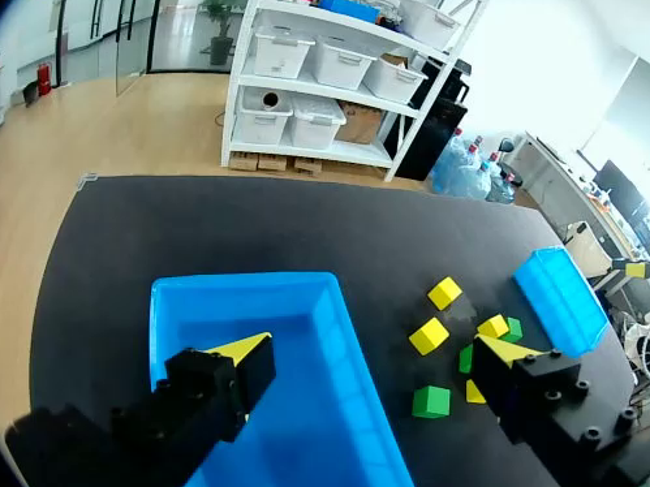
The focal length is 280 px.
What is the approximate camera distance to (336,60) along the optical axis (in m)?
1.166

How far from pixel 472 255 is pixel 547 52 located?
274.9 cm

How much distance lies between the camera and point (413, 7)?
3.374 ft

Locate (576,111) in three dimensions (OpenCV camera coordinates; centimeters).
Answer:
(285.0, -158.7, 189.3)

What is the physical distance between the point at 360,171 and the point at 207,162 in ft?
3.356

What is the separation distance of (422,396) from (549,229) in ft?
2.496

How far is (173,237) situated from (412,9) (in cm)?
159.7

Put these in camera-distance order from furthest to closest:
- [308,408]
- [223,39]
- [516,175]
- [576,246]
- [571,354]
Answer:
[223,39] > [516,175] > [576,246] > [571,354] > [308,408]

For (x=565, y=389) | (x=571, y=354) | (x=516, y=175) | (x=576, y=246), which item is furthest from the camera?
(x=516, y=175)

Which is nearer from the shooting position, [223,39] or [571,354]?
[571,354]

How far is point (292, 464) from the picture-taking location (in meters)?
0.191

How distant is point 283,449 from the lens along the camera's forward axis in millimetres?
199

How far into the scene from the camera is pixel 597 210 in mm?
1432

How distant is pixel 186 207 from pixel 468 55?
233.9 cm

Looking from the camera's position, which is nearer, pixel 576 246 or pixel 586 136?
pixel 576 246

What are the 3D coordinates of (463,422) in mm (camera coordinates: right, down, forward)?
(153, 217, 244)

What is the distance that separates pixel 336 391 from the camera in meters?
0.244

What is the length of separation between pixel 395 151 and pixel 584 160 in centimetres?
245.2

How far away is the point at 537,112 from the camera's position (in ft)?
6.530

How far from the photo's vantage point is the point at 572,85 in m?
1.660

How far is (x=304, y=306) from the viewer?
0.927 ft

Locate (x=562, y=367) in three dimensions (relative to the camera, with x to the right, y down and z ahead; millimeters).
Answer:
(64, 36, 49)

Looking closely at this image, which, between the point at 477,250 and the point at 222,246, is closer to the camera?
the point at 222,246
